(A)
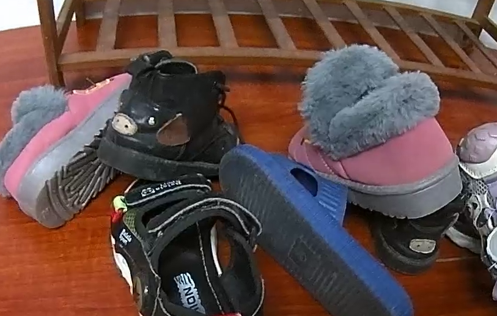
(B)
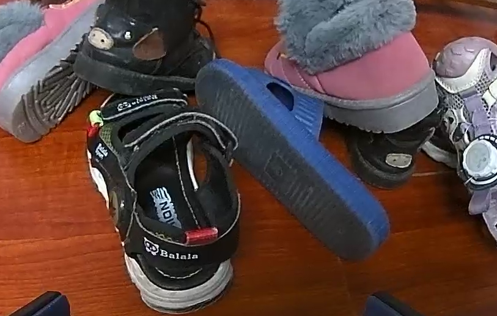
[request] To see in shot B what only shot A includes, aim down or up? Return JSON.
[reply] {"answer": "up"}
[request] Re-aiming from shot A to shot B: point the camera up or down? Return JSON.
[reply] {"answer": "down"}
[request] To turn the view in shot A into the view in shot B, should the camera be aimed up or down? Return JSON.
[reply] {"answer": "down"}
